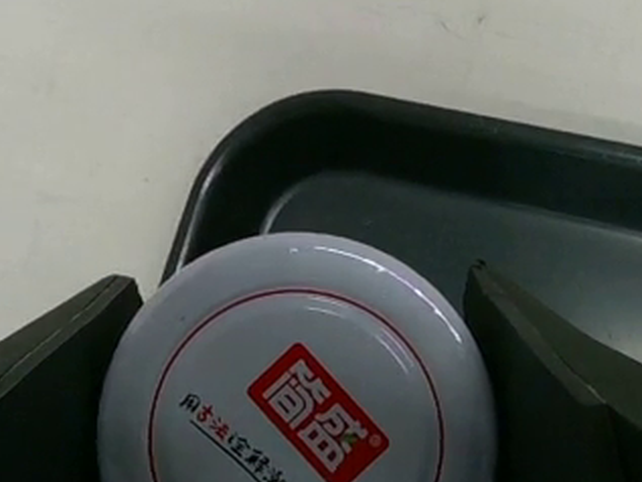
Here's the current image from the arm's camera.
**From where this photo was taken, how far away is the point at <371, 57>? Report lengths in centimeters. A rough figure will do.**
It's about 24cm away.

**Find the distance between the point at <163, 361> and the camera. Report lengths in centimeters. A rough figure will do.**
Looks like 12cm.

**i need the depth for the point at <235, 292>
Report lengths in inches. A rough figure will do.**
Approximately 5in.

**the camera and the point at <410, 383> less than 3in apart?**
No

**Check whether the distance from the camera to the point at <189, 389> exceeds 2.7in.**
Yes

